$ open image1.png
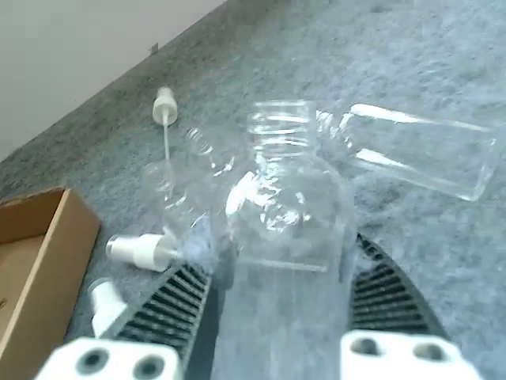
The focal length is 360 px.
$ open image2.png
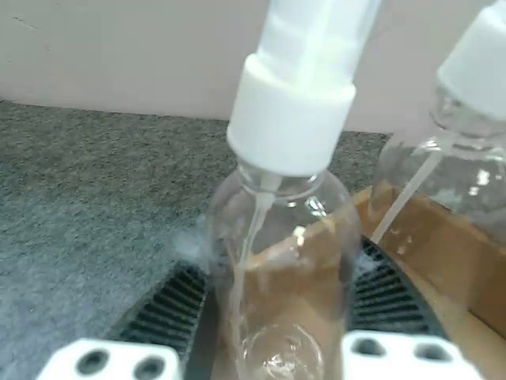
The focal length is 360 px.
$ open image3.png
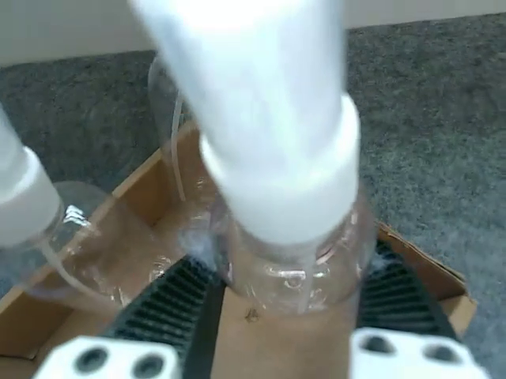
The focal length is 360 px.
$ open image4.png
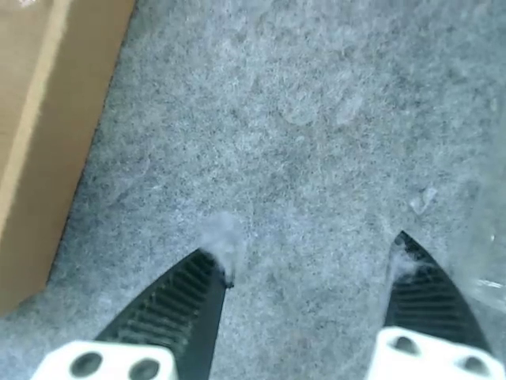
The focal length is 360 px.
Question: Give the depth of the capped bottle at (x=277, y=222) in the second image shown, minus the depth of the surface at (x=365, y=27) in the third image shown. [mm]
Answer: -177 mm

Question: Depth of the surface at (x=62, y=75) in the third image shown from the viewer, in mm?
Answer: 281 mm

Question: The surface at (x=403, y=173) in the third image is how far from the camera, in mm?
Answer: 204 mm

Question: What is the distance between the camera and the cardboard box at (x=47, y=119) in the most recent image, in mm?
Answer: 113 mm

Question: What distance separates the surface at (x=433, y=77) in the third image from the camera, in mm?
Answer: 231 mm

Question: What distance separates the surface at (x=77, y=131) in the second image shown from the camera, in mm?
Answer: 303 mm

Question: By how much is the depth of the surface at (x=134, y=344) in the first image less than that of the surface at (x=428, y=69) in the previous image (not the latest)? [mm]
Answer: 155 mm

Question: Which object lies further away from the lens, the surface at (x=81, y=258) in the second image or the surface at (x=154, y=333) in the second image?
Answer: The surface at (x=81, y=258) in the second image

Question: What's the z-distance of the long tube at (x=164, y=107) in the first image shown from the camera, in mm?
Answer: 330 mm

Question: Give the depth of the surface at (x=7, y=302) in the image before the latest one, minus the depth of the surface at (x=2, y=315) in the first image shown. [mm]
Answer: -99 mm

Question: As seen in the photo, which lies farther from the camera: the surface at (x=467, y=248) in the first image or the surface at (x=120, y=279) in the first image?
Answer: The surface at (x=120, y=279) in the first image

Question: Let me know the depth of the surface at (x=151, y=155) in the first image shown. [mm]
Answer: 319 mm

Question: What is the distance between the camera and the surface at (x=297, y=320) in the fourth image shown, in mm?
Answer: 148 mm

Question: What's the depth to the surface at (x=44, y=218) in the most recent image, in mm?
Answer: 132 mm

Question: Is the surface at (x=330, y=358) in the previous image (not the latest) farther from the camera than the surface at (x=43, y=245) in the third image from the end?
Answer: No

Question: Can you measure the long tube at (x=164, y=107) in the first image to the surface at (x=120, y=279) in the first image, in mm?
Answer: 163 mm

